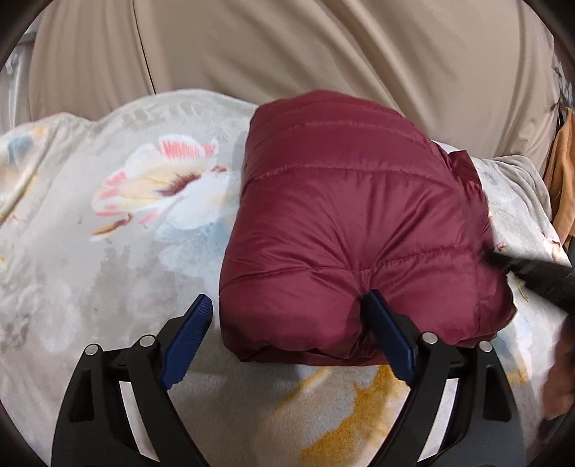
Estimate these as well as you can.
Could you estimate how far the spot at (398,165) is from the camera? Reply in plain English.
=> Approximately 12.6 cm.
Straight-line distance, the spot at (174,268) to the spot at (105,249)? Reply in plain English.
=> That's roughly 8.3 cm.
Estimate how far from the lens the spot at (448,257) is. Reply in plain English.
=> The camera is 10.2 cm from the spot at (448,257).
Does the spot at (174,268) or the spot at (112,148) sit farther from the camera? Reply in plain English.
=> Looks like the spot at (112,148).
